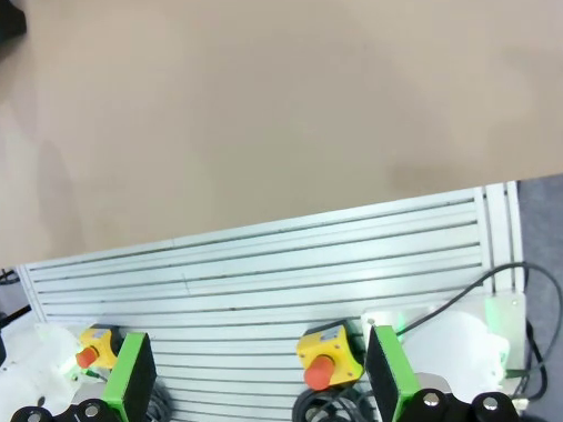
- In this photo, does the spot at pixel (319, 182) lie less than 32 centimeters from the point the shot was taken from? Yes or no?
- No.
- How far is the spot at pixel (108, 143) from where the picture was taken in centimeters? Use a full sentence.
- The camera's distance to the spot at pixel (108, 143) comes out to 47.9 centimeters.
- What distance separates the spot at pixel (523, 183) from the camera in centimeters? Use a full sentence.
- From the lens, the spot at pixel (523, 183) is about 105.6 centimeters away.
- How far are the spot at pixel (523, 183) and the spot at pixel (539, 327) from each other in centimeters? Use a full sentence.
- Measured point to point, the spot at pixel (523, 183) and the spot at pixel (539, 327) are 48.1 centimeters apart.
